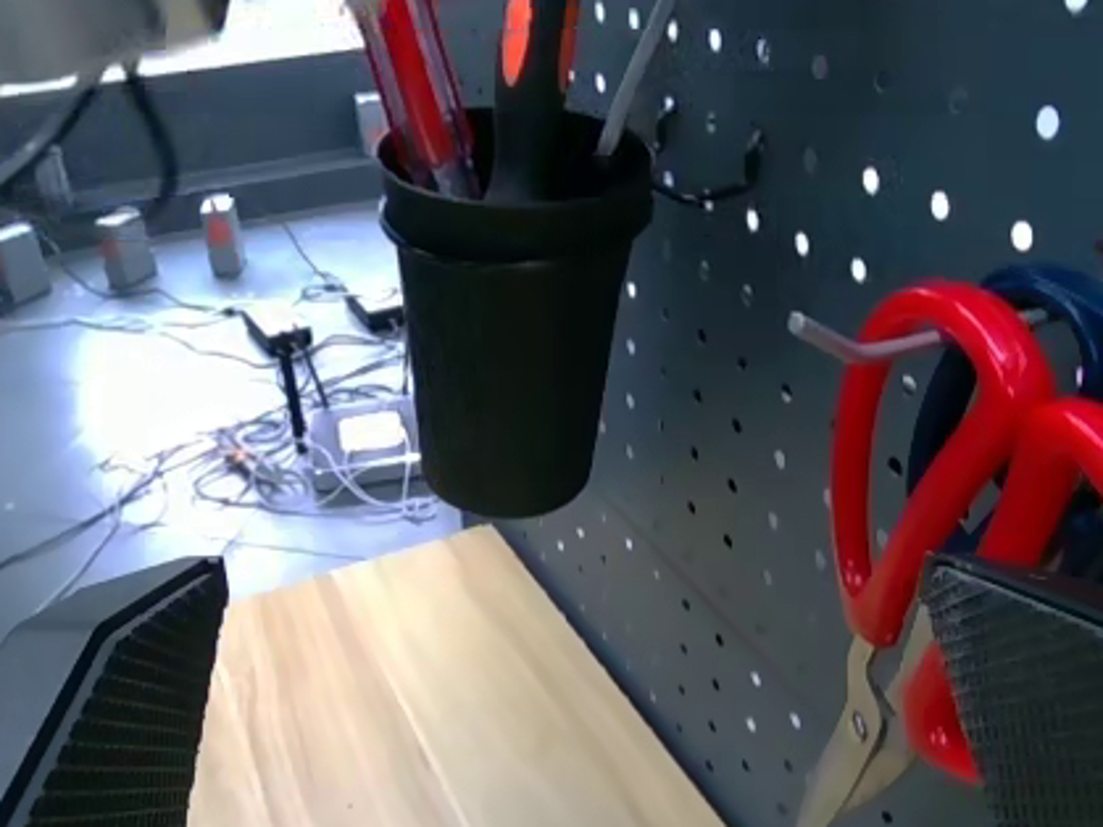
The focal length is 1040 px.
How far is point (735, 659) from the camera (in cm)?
39.7
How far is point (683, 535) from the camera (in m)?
0.409
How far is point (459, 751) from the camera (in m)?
0.485
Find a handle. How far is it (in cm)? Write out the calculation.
Position in the image: (538, 77)
Endpoints: (498, 63), (566, 72)
Size in the image = sqrt((566 - 498)^2 + (72 - 63)^2) = 69 px
Actual size: about 1.8 cm
Distance = focal length * actual size / size in the image = 1040 * 1.8 / 69 = 27.1 cm
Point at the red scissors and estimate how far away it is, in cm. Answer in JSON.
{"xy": [1051, 441], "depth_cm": 15.3}
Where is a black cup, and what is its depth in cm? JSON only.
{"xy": [485, 275], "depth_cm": 28.2}
